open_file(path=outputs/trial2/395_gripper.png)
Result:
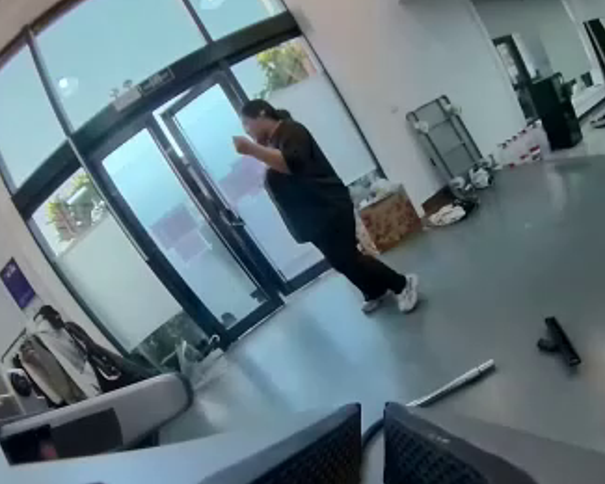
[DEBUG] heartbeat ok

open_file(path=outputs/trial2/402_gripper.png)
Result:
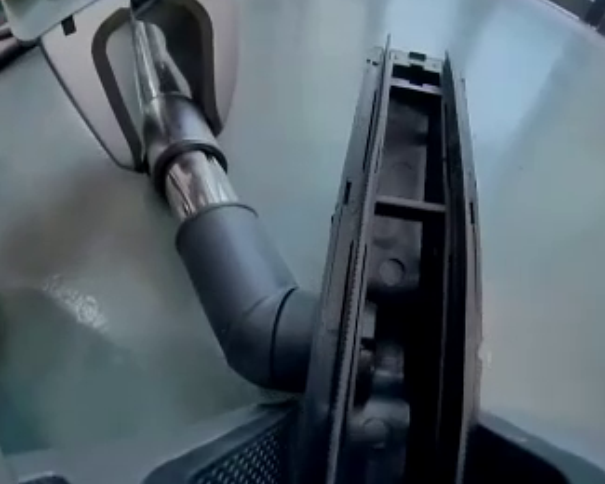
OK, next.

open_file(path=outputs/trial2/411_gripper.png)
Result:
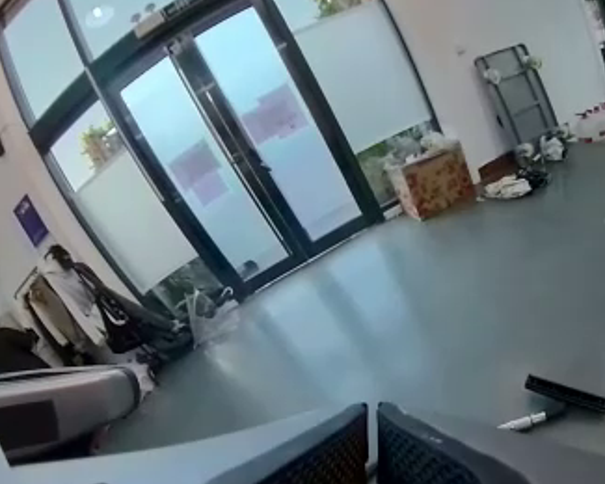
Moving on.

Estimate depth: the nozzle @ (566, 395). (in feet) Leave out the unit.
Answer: 1.6
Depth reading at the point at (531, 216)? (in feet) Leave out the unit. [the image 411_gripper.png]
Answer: 4.6
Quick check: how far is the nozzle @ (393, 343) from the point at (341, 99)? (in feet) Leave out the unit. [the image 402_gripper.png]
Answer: 0.7
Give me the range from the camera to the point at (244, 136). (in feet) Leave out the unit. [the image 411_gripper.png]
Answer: 8.0
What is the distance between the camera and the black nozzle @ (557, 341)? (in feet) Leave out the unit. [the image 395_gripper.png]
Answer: 2.4
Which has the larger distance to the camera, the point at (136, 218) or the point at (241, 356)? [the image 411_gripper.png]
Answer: point at (136, 218)
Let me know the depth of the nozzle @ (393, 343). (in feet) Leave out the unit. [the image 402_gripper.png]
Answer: 0.3
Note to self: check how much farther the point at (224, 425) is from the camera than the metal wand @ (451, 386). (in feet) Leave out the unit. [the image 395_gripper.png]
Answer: 2.6
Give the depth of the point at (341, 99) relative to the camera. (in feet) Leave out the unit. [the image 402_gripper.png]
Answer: 0.8
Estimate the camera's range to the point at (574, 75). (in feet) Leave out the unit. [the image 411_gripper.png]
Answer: 6.2
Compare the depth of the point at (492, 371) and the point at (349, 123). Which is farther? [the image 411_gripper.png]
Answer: point at (349, 123)
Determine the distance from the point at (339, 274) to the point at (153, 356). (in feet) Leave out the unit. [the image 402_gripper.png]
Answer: 0.4
